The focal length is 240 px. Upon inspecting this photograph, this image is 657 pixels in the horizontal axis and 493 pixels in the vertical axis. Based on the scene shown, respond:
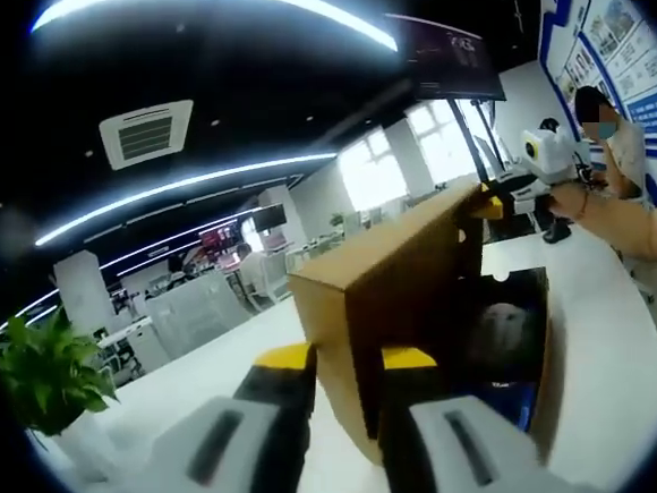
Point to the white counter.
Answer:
(606, 339)

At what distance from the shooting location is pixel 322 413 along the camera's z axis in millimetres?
290

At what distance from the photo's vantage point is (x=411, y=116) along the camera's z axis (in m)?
4.123

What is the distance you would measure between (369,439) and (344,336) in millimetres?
105

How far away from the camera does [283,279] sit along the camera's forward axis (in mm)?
2788

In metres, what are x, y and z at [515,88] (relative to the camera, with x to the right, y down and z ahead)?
(3.212, -2.720, 2.436)

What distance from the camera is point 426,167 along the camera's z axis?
14.065 feet

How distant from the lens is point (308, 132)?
395.7 cm

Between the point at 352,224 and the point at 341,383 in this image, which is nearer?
the point at 341,383

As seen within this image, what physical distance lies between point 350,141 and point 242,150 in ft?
8.751

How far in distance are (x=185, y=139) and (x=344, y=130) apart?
121.30 inches

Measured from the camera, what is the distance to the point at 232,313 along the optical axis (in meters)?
1.043

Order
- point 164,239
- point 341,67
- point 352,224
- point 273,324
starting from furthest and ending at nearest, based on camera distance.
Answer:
point 164,239 → point 352,224 → point 341,67 → point 273,324

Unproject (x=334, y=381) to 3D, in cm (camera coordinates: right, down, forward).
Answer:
(0.3, 7.7, 12.1)

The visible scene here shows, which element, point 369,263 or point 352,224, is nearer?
point 369,263

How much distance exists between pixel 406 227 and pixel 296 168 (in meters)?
5.754

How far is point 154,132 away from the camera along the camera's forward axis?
1644mm

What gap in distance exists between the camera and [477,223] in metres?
0.301
